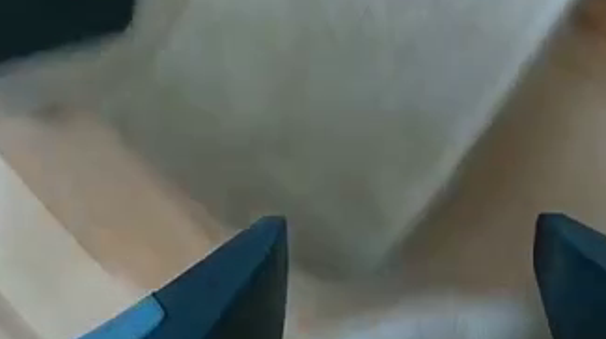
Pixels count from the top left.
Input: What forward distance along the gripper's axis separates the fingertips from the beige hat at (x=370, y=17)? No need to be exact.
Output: The beige hat at (x=370, y=17) is 7 cm ahead.
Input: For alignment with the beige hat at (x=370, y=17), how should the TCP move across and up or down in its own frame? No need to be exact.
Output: It's 1 cm to the left and 3 cm up in the gripper's frame.
